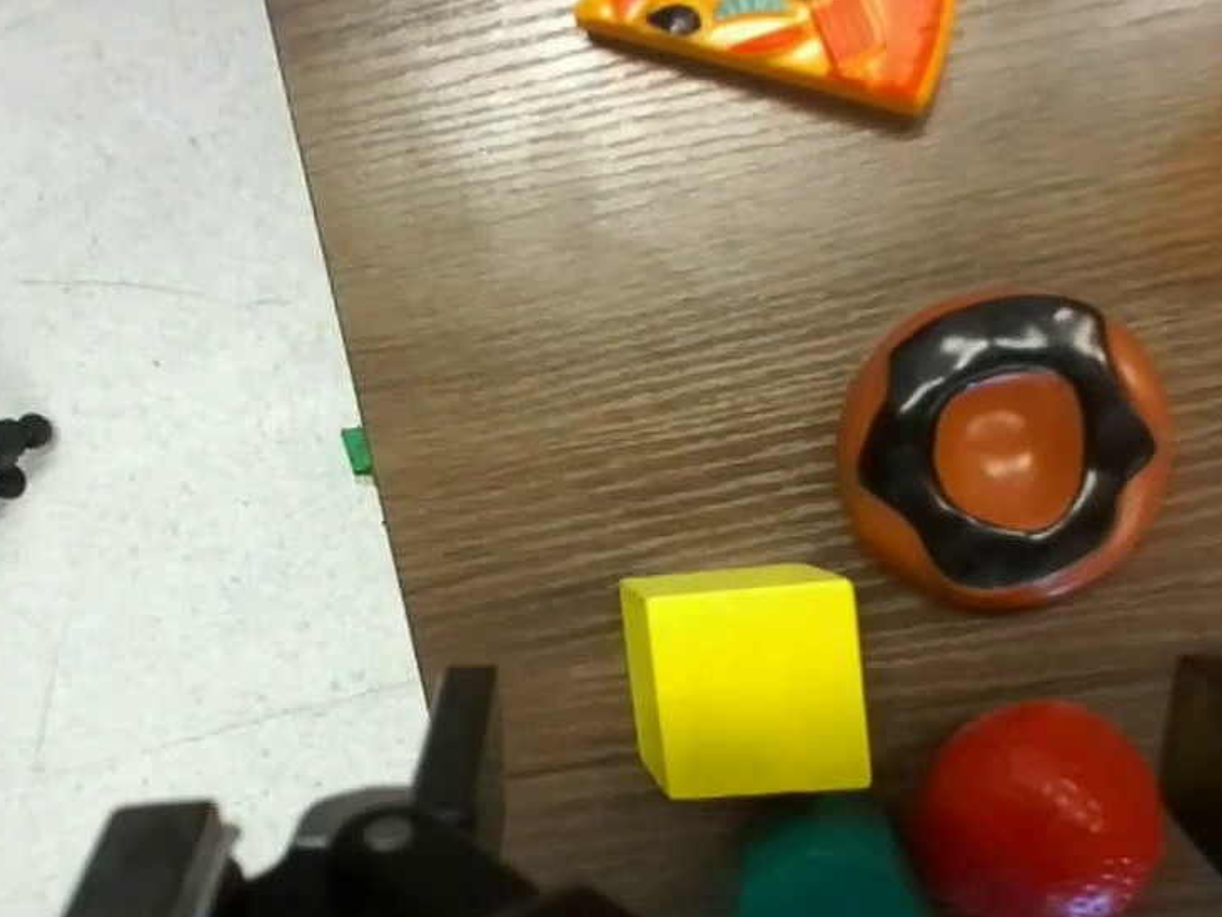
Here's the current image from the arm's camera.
Let's figure out how wide the chocolate-topped doughnut at (1005, 450) is.
A) 19.2 cm B) 5.8 cm C) 10.6 cm
-> B
Estimate the camera's range to the red ball at (1042, 817).
A) 21.7 cm B) 83.8 cm C) 42.6 cm
-> A
